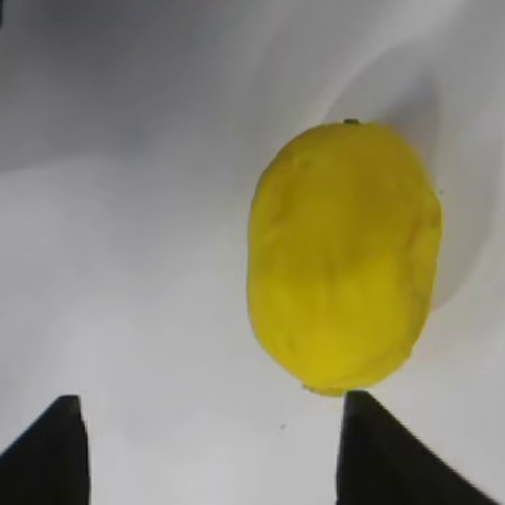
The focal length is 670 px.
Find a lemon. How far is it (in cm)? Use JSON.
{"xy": [345, 216], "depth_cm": 16.2}
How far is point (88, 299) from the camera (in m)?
0.24
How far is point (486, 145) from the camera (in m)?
0.18
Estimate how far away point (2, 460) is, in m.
0.09
